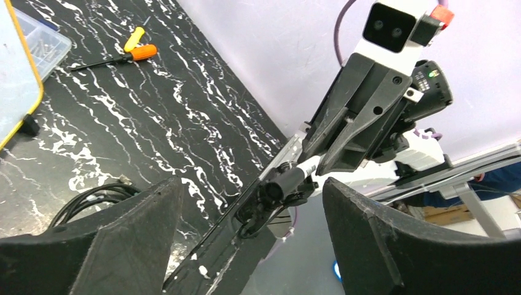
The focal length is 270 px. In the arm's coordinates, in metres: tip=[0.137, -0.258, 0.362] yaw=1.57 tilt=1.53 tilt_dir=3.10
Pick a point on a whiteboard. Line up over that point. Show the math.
Whiteboard: at (20, 83)
Spot straight below the gripper: (92, 276)
Error right in the picture ≈ -0.174 m
Error up in the picture ≈ 0.202 m
Picture right, in the arm's axes = (cos(yaw), sin(yaw)) = (cos(1.57), sin(1.57)) = (0.001, 1.000)
Picture up, in the arm's axes = (-sin(yaw), cos(yaw)) = (-1.000, 0.001)
Move = error right × picture right + error up × picture up = -0.174 × (0.001, 1.000) + 0.202 × (-1.000, 0.001) = (-0.202, -0.174) m
New position = tip + move = (0.137, -0.258) + (-0.202, -0.174) = (-0.065, -0.432) m
Distance to move = √((-0.202)² + (-0.174)²) = 0.267 m
Lined up before the move (within 0.02 m)? 0.267 ≥ 0.02, so no
